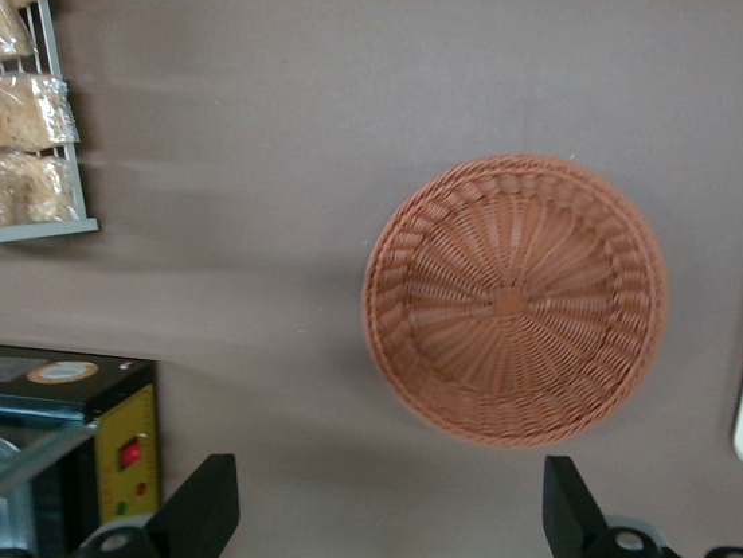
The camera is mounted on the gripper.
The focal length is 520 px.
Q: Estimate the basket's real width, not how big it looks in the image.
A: 29.0 centimetres.
